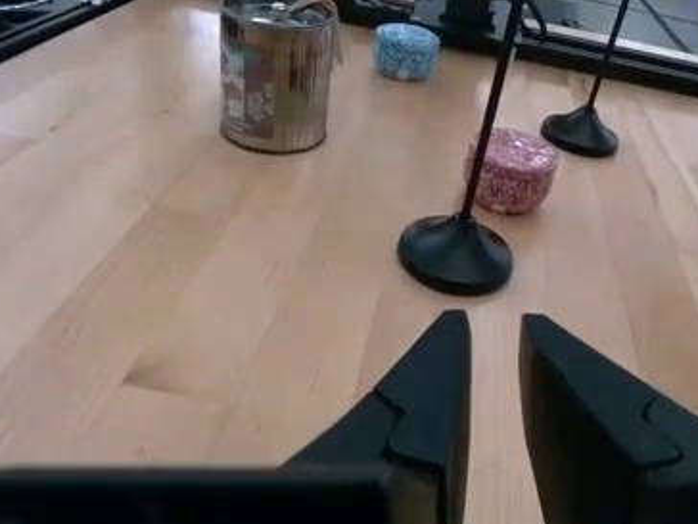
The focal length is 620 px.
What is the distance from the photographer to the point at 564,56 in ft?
2.209

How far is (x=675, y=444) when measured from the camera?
2.35 inches

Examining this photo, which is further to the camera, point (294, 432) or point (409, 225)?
point (409, 225)

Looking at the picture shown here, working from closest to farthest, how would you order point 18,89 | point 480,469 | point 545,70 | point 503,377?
point 480,469 < point 503,377 < point 18,89 < point 545,70

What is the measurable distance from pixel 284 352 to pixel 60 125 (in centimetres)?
25.8

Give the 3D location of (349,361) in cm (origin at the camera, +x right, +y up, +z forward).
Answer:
(0.2, -4.7, 29.9)

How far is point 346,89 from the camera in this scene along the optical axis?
554 millimetres

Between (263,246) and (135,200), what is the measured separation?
0.084 metres

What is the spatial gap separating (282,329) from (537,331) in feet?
0.741

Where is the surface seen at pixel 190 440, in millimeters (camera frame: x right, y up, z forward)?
(-60, -70, 259)

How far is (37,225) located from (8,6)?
2.597m

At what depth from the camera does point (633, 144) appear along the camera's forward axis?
1.749ft

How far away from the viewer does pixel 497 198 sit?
1.329ft

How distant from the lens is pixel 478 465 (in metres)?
0.258

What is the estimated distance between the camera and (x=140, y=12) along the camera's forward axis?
0.652m

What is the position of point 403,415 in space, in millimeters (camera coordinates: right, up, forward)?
(6, -17, 70)

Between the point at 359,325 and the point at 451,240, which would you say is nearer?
the point at 359,325

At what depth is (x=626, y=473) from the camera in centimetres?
5.9

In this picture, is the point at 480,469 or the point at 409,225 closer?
the point at 480,469

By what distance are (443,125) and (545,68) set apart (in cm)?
23.2

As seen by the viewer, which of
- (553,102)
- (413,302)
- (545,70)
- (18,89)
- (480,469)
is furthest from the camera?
(545,70)

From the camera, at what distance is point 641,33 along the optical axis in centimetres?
371.4

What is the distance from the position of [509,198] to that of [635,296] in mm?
102
